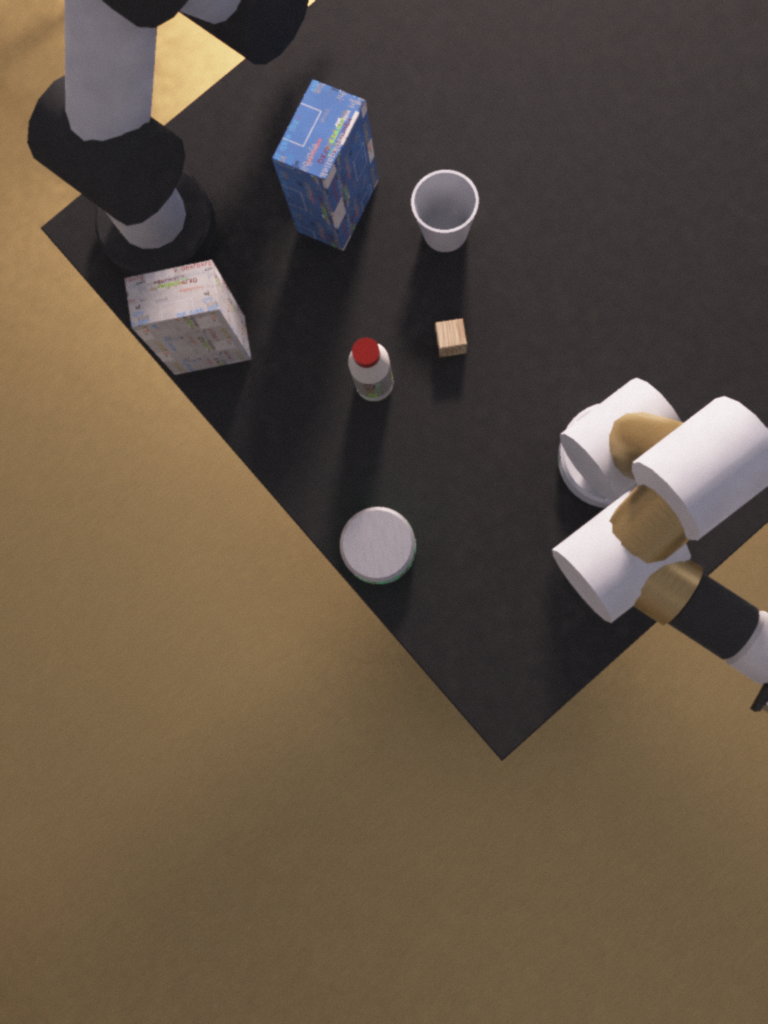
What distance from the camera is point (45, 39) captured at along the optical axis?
7.454ft

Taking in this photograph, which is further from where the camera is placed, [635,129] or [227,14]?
[635,129]

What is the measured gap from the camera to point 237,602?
2024 mm

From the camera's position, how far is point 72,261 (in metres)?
1.231

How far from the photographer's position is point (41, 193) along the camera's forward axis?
220.8cm

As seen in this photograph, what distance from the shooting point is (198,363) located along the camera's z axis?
1.173 metres

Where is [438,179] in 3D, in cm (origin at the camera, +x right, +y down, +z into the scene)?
(6.3, -38.4, 114.3)

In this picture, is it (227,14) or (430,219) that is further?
(430,219)

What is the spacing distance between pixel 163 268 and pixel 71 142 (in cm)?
21.0

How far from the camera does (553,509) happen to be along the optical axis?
1137 millimetres

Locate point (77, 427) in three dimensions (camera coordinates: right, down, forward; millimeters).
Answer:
(-654, -180, 2111)

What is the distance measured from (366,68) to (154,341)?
46.6 centimetres

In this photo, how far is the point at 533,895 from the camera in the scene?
6.199 feet

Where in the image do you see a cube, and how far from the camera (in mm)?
(451, 337), 1146 mm

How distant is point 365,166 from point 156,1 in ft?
1.088

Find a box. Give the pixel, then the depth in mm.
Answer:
[327, 164], 1038 mm

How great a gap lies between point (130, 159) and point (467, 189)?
383 mm

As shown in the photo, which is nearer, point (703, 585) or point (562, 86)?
point (703, 585)

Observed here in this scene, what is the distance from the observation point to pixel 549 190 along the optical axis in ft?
3.943
